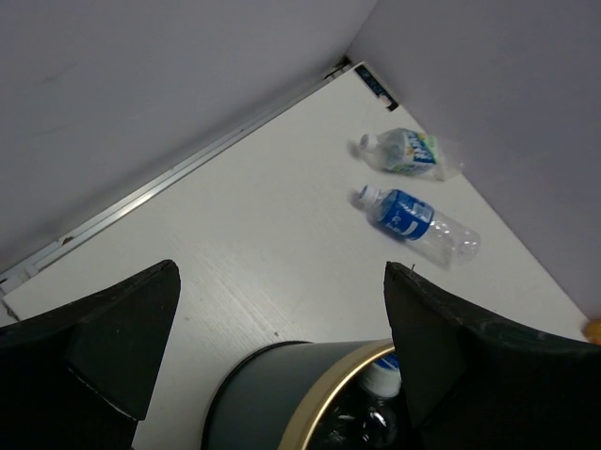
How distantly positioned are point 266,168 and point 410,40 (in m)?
0.348

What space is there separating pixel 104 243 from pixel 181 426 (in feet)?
0.794

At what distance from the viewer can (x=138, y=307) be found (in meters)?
0.109

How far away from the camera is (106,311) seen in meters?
0.092

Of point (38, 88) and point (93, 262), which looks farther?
point (93, 262)

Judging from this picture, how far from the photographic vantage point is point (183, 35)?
1.113 feet

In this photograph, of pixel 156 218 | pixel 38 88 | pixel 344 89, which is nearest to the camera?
pixel 38 88

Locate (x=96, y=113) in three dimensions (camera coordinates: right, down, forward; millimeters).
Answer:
(-189, -104, 338)

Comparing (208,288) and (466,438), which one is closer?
(466,438)

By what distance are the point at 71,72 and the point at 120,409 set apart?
275 millimetres

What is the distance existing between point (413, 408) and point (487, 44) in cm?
62.5

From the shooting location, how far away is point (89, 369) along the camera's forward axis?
8.4cm

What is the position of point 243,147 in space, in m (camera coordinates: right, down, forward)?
(-0.089, -0.121, 0.576)

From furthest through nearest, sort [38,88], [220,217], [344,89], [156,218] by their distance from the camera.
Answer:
[344,89] > [220,217] > [156,218] > [38,88]

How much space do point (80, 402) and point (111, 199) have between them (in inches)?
18.75

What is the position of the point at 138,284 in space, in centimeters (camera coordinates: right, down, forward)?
(-4.9, 1.8, 11.1)

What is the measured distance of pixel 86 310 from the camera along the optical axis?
90 millimetres

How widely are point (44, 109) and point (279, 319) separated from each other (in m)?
0.360

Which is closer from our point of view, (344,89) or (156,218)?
(156,218)

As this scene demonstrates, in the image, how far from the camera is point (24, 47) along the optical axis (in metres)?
0.233

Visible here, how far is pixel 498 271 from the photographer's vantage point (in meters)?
0.689

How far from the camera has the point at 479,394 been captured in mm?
72

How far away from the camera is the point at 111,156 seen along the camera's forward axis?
16.54 inches
